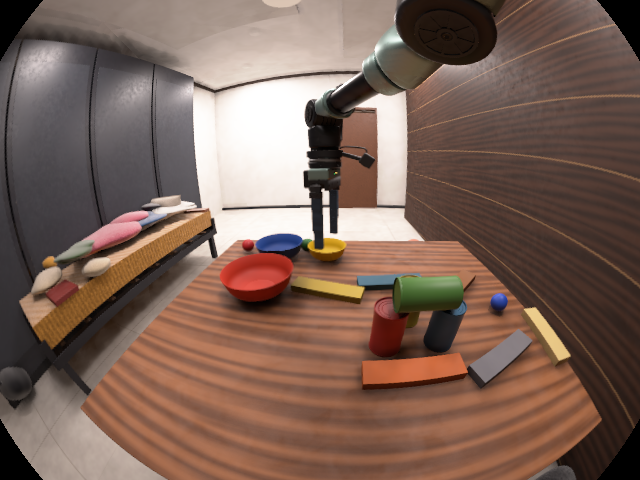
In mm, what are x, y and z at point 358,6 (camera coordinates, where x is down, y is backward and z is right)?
(-2582, -1428, 426)

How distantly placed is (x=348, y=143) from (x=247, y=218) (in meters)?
2.529

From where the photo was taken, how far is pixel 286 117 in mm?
4148

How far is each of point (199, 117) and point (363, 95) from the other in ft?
16.096

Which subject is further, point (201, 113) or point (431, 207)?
point (201, 113)

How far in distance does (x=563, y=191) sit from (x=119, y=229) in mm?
3027

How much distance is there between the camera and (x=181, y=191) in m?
2.692

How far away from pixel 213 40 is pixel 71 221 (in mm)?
2804

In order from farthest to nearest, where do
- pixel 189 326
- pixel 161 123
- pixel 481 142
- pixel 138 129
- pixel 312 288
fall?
pixel 161 123, pixel 138 129, pixel 481 142, pixel 312 288, pixel 189 326

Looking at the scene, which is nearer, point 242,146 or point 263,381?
point 263,381

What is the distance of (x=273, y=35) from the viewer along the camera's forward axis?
82.20 inches

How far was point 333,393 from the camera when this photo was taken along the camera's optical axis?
0.267 m

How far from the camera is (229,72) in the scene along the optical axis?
314.2 centimetres

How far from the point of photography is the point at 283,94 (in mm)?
3954

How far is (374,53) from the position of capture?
0.178 meters

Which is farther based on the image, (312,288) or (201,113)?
(201,113)

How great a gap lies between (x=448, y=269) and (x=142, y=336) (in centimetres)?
81.3

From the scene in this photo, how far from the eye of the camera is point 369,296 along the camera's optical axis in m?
0.492

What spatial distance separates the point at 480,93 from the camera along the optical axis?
115.2 centimetres

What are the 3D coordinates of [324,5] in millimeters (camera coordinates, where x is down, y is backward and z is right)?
(-2620, -1462, 50)

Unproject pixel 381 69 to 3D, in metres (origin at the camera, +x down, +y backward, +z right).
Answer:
(-0.183, -0.182, 0.066)

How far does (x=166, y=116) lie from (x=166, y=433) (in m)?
3.289

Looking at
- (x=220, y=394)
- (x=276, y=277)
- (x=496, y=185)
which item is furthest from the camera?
(x=496, y=185)
